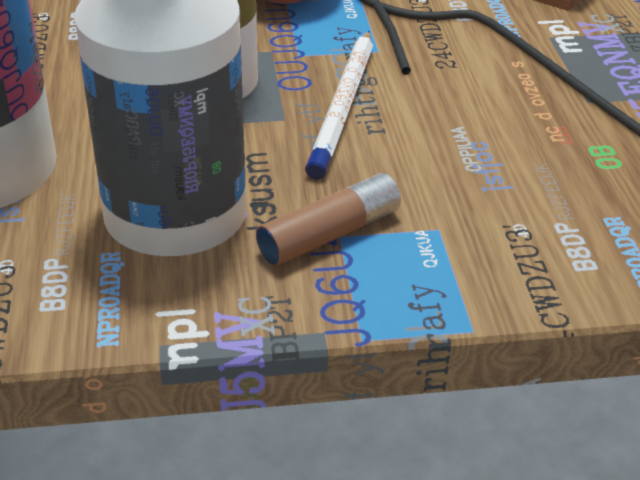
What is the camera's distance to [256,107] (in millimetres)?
545

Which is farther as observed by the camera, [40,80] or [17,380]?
[40,80]

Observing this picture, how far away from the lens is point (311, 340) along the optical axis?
0.416 meters

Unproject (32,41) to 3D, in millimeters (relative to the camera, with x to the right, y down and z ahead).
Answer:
(-123, -85, 460)

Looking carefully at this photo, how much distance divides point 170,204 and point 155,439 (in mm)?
1098

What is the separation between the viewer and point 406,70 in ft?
1.885

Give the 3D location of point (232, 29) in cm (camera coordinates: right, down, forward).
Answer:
(-3.3, -8.0, 40.9)

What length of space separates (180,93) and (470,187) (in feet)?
0.508

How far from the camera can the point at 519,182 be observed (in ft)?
1.635

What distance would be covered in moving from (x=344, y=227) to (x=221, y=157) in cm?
6.1

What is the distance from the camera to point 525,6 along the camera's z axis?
63.4cm

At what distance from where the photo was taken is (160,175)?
16.81 inches

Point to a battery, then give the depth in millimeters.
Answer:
(327, 219), 450 millimeters

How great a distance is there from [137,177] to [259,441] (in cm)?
109.6

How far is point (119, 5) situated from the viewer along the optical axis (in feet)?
1.285

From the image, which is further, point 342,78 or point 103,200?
point 342,78

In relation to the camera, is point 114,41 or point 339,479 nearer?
point 114,41

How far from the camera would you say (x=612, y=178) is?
1.646 feet
